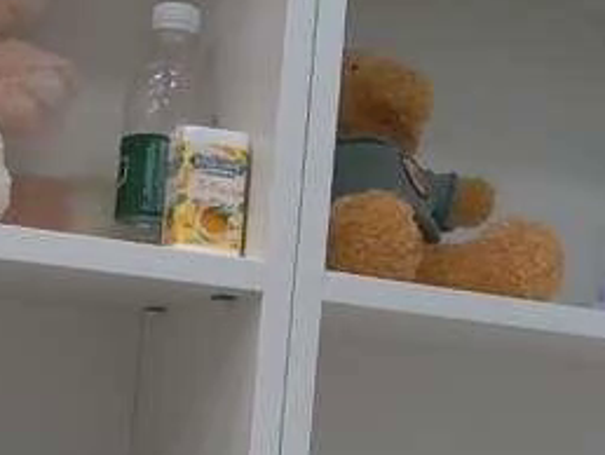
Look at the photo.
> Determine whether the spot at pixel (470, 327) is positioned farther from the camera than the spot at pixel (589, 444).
No
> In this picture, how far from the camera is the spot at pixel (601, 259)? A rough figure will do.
The depth is 959 mm.
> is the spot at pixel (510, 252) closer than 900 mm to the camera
Yes
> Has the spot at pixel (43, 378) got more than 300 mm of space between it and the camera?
Yes
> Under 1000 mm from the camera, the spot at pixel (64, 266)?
Yes
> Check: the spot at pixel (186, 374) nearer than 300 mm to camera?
No
